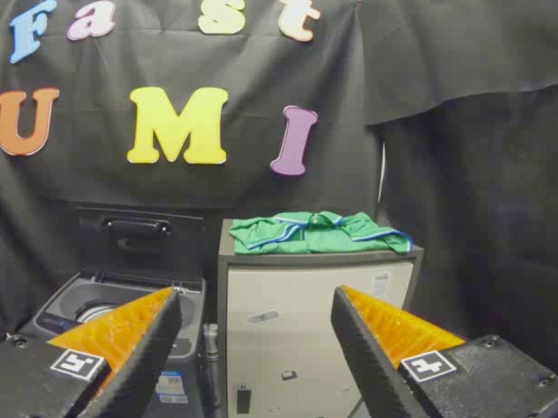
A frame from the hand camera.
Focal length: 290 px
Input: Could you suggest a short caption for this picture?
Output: A two-fingered gripper faces a green cloth draped on a cabinet beneath colorful letters.
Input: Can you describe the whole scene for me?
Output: Colorful letters are stuck to a dark fabric backdrop, above a pale-fronted cabinet with a green cloth on top. To the left is a dark grey machine with its lid open, which looks like a washing machine. Two gripper fingers with orange inner parts and black-and-white markers reach in from the bottom of the view.
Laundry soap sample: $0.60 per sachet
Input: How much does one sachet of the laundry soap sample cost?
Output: One sachet costs $0.60.
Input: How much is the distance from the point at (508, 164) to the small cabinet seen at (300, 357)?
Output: About 0.703 metres
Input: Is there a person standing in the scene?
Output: No, nobody is visible in the scene.
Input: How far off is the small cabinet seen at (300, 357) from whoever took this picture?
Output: About 0.507 metres
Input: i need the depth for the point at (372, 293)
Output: About 0.498 metres
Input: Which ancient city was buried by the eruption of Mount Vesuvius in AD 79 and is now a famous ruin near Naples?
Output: Pompeii was buried by that eruption.
